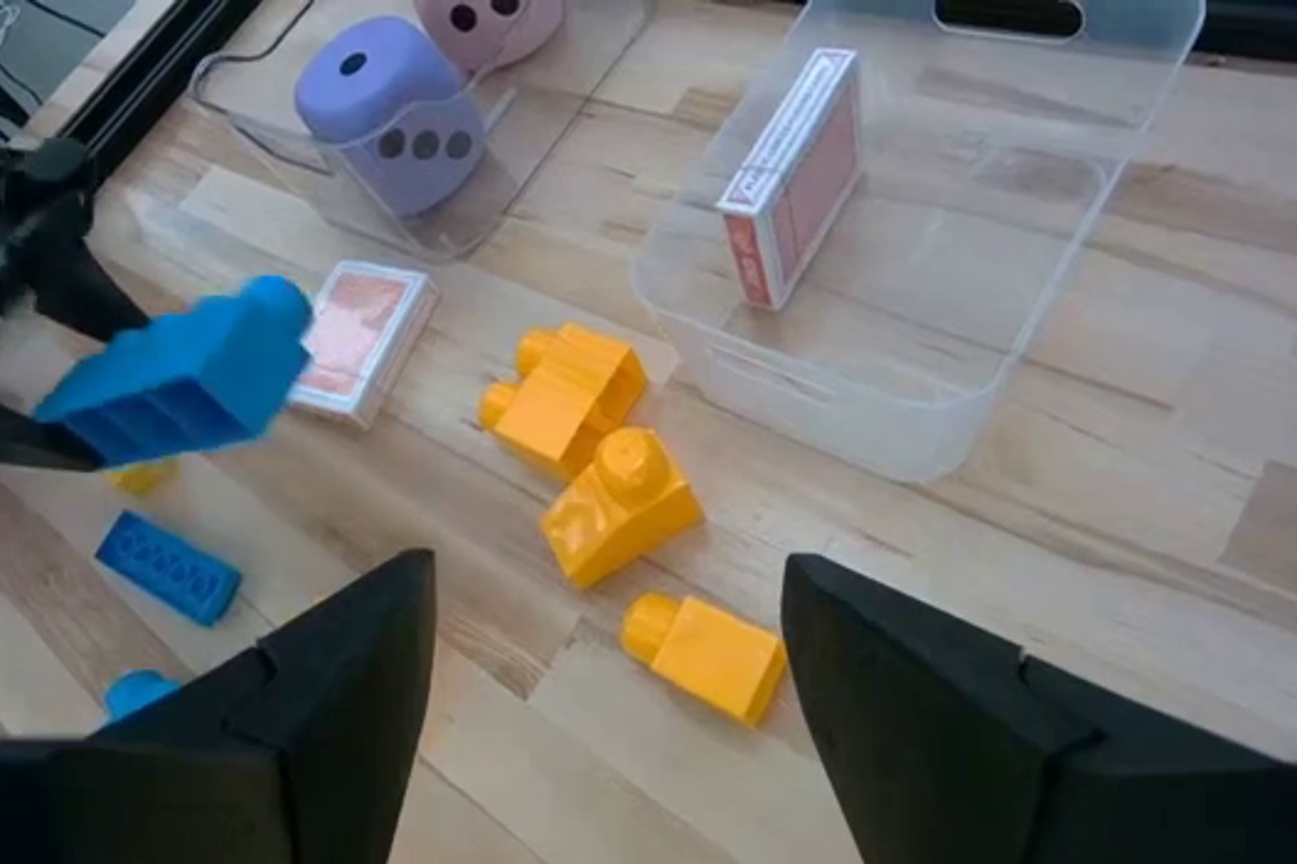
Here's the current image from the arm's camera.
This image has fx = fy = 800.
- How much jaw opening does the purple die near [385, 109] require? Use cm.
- 10.5 centimeters
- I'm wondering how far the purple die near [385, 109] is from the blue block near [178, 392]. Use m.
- 0.236 meters
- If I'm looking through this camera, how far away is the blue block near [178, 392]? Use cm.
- 25.7 centimeters
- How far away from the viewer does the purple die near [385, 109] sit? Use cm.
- 42.5 centimeters
